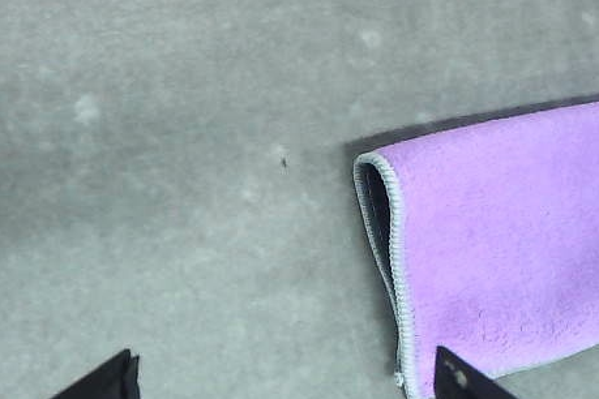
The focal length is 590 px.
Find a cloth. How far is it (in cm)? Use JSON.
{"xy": [527, 234], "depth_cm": 28.0}
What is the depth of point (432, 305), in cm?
26.0
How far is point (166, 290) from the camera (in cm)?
23.6
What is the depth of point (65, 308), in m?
0.22
